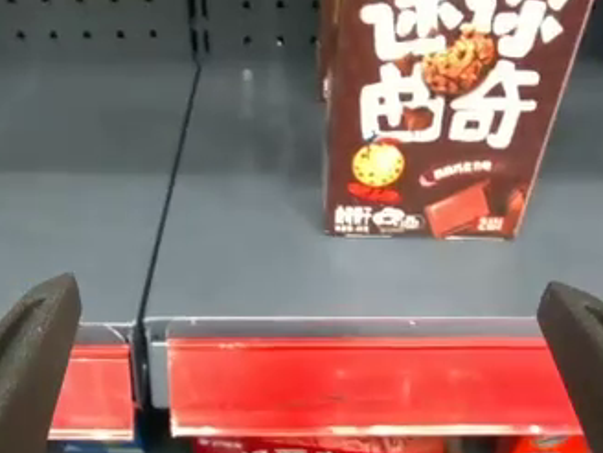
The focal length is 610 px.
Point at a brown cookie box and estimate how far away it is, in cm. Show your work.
Position in the image: (449, 104)
Edge pixels: (328, 111), (556, 111)
Size in pixels = 556 - 328 = 228 px
True size ≈ 9.2 cm
Depth = focal length × true size / size in pixels = 610 × 9.2 / 228 = 24.6 cm
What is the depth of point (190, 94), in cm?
41.5
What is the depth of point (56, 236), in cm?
28.9
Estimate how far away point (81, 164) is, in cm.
34.0
